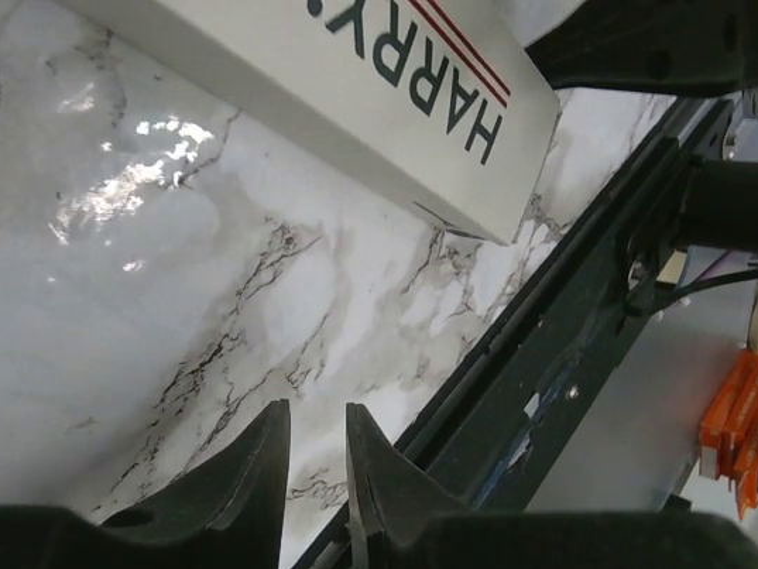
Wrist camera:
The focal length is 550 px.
Estimate how much forward motion is left before the fingertips draw even with the white box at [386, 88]. Use inches. Use a full sentence.

The gripper's remaining advance to be level with the white box is 2.3 in.

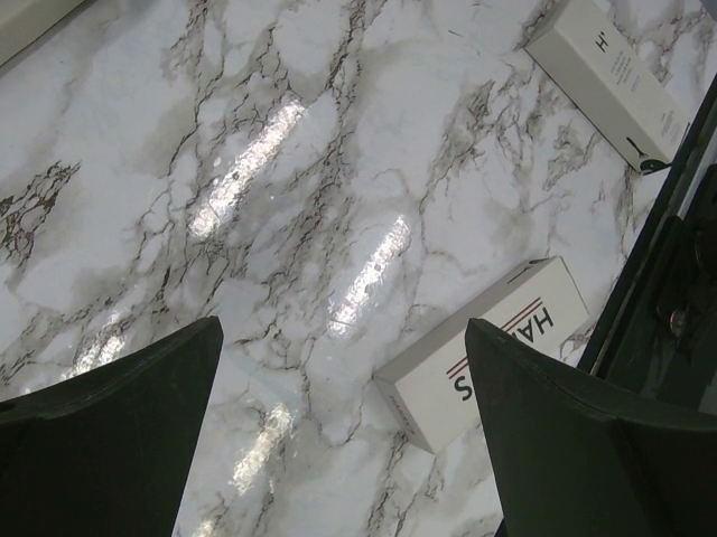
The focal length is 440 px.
Estimate how much forward motion is left before the fingertips draw even with the box at [578, 47]. Use inches. Use a full sentence.

The gripper's remaining advance to be level with the box at [578, 47] is 11.3 in.

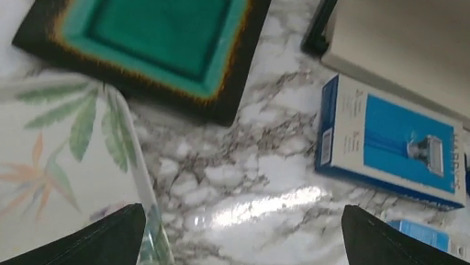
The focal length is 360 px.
Estimate how much forward motion is left before the fingertips draw even with the blue box at [382, 141]. Use inches. Use a full sentence.

The gripper's remaining advance to be level with the blue box at [382, 141] is 8.0 in.

